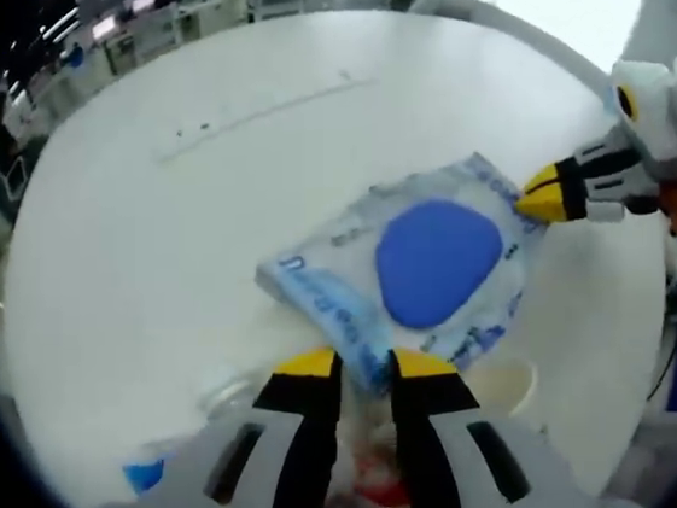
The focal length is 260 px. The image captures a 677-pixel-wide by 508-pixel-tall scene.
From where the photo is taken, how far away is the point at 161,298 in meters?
0.152

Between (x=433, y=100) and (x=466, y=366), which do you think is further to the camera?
(x=433, y=100)

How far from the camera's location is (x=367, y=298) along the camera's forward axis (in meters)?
0.143

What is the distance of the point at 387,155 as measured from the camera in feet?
0.716

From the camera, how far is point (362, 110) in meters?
0.252

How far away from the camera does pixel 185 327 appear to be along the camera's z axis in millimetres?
144

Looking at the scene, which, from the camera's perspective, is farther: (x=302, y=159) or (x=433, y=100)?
(x=433, y=100)

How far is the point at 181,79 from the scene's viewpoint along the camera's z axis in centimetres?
32.0

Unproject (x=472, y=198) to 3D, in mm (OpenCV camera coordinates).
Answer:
(110, -45, 187)

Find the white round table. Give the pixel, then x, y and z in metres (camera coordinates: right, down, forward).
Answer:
(147,235), at (-0.164, -0.013, 0.174)

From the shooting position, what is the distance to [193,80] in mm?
311

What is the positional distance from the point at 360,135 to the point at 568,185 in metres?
0.195

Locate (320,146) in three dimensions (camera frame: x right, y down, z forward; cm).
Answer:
(-1.8, -9.8, 22.0)

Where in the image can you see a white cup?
(497, 386)

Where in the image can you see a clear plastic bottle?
[226, 386]

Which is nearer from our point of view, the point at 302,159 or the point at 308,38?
the point at 302,159

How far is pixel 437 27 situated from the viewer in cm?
57.9

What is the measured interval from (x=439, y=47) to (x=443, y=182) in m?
0.501

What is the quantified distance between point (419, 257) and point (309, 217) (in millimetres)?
82

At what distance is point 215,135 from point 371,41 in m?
0.404
